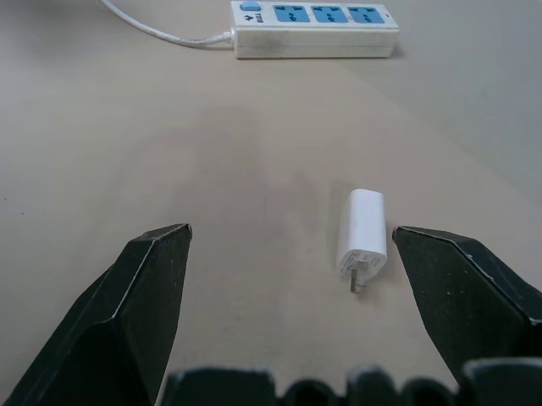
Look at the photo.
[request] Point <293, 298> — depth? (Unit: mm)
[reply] 202 mm from the camera.
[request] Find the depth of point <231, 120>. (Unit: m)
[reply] Looks like 0.285 m.
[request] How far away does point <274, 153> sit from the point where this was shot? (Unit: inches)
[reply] Somewhere near 10.6 in.
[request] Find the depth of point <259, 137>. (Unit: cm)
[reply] 27.7 cm, roughly.
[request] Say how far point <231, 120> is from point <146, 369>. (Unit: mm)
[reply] That's roughly 243 mm.
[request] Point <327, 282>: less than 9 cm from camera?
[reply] No.
